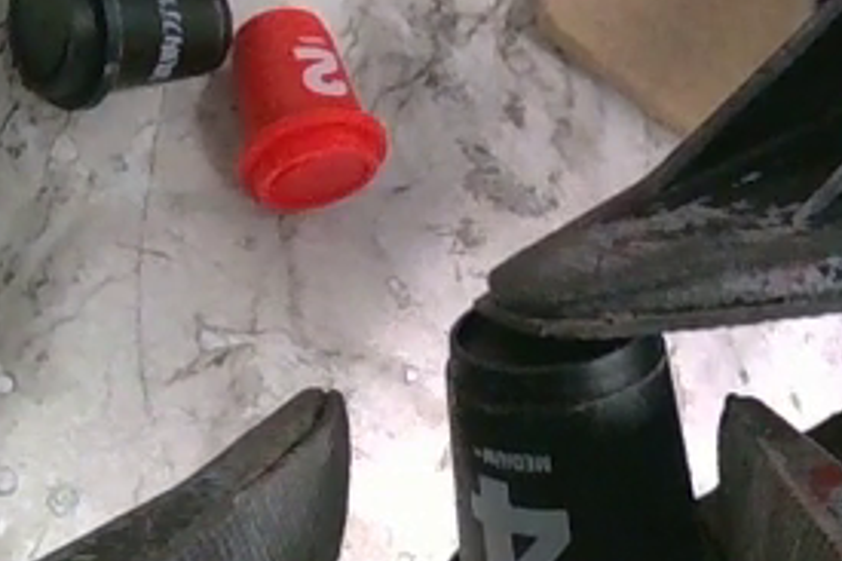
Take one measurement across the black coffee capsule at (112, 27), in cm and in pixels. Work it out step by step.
Real size ≈ 4.8 cm
Edge pixels: (10, 27), (231, 27)
Apparent size = 231 - 10 = 221 px
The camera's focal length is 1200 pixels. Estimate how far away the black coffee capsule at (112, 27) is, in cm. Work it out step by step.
Depth = focal length × real size / apparent size = 1200 × 4.8 / 221 = 26.1 cm
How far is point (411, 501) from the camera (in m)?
0.297
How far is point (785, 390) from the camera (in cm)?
38.9
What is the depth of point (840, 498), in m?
0.105
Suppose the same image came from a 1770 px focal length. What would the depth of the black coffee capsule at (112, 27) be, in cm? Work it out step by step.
Depth = focal length × real size / apparent size = 1770 × 4.8 / 221 = 38.4 cm
